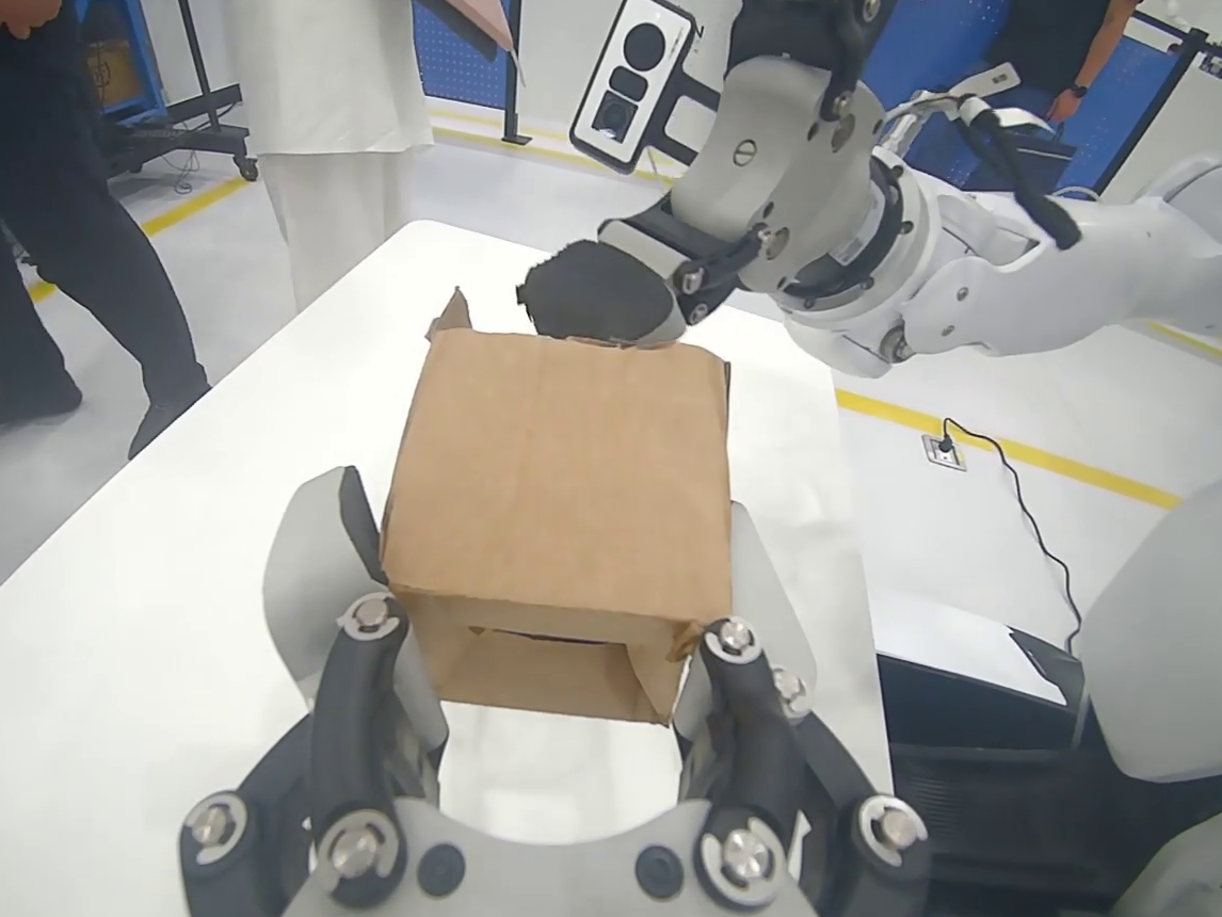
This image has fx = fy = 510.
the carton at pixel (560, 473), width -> 72 mm
